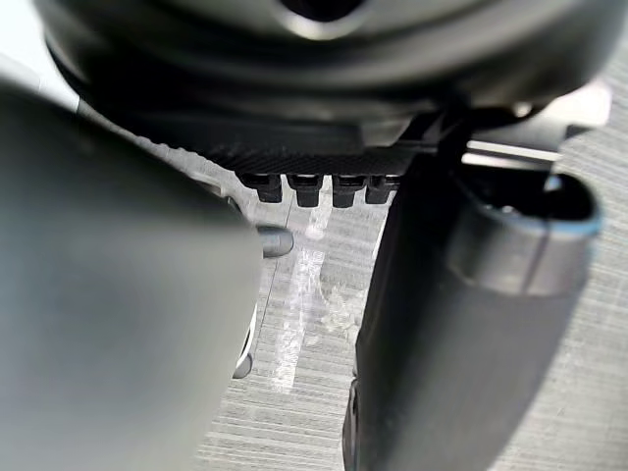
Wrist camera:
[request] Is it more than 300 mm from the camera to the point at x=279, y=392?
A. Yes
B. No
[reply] A.
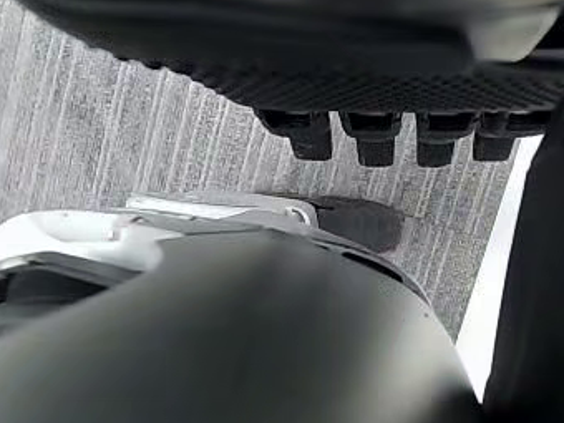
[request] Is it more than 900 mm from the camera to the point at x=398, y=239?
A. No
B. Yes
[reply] A.
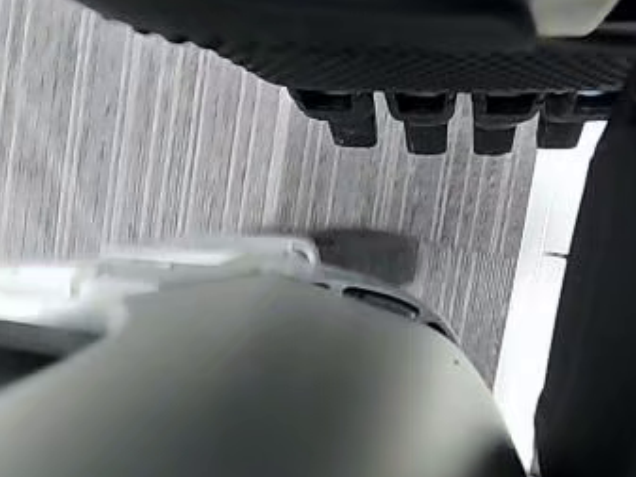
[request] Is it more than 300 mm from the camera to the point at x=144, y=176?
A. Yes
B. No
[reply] A.
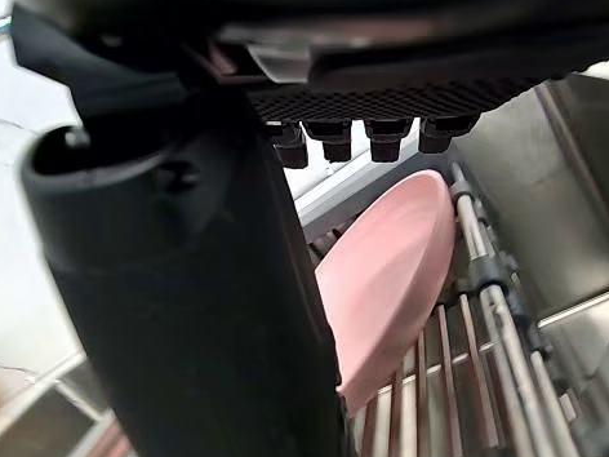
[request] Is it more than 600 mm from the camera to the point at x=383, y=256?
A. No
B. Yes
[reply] A.
